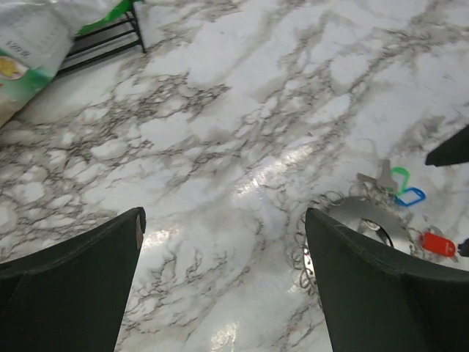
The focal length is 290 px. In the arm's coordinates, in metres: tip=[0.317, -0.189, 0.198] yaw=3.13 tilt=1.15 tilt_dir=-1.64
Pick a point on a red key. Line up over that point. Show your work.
Red key: at (435, 243)
Going straight down, the gripper lands at: (208, 239)
Gap right in the image ~ 0.280 m
Gap up in the image ~ -0.004 m
Image right, in the arm's axes = (cos(yaw), sin(yaw)) = (cos(3.13), sin(3.13)) = (-1.000, 0.012)
Image up, in the arm's axes = (-sin(yaw), cos(yaw)) = (-0.012, -1.000)
Move = gap right * image right + gap up * image up = 0.280 * (-1.000, 0.012) + (-0.004) * (-0.012, -1.000) = (-0.280, 0.007) m
Target = tip + move = (0.317, -0.189) + (-0.280, 0.007) = (0.037, -0.182) m
Length of the move = sqrt((-0.280)**2 + 0.007**2) = 0.280 m
Lined up already (within 0.02 m)? 0.280 >= 0.02, so no
